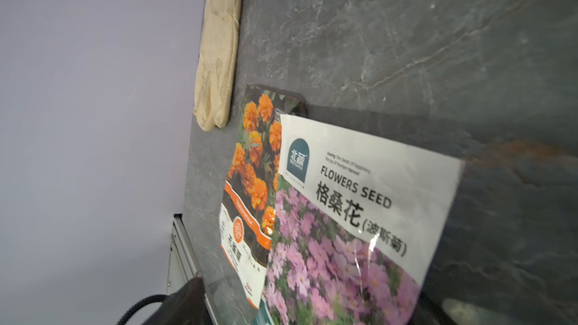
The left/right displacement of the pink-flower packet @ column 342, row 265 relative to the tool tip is 23 millimeters right.
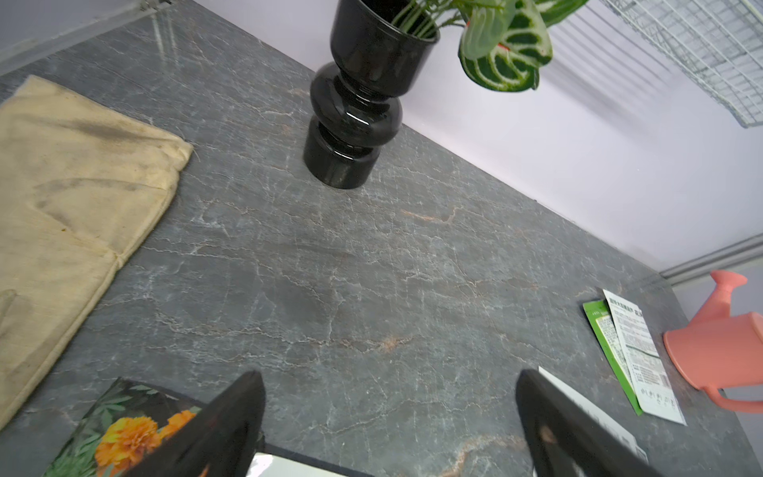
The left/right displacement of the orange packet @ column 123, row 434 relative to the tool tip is 162 millimeters left.
